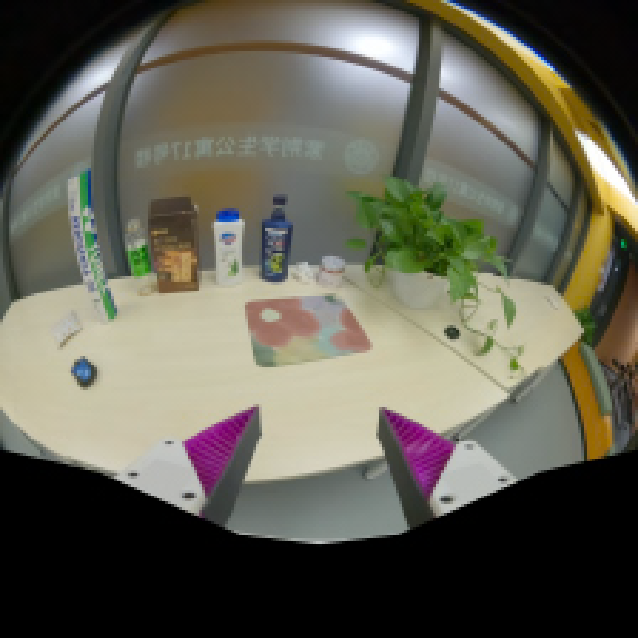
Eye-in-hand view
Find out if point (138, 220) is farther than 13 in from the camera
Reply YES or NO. YES
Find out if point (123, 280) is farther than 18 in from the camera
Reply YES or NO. YES
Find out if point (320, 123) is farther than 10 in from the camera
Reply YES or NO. YES
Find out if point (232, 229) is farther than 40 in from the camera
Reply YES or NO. NO
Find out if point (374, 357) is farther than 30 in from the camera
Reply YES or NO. NO
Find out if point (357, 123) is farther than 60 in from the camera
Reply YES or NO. NO
